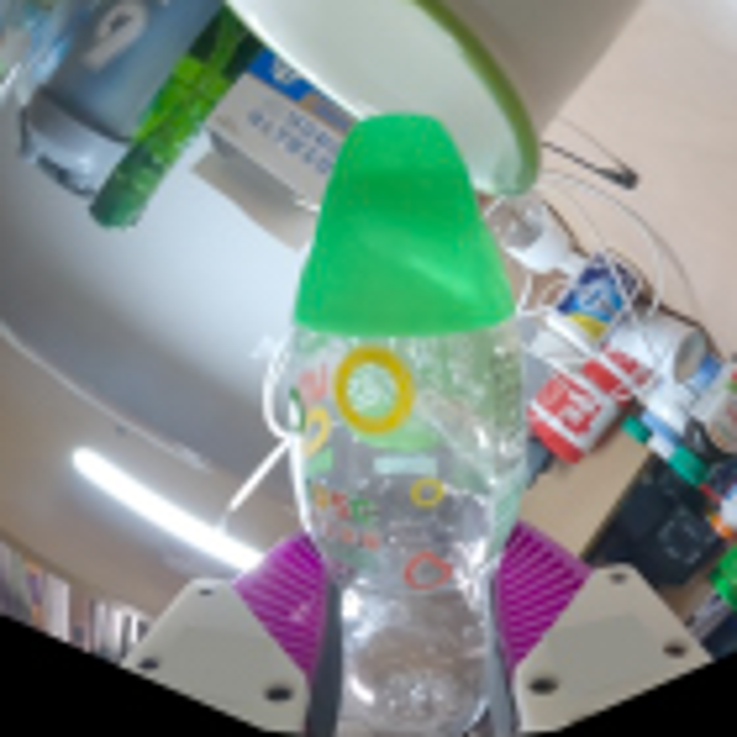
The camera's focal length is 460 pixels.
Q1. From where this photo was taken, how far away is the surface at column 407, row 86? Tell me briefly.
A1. Looks like 12.8cm.

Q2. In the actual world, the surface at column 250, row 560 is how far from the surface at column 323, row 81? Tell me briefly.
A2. The distance is about 38.6cm.

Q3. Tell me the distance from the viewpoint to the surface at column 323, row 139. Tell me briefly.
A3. The depth is 29.6cm.

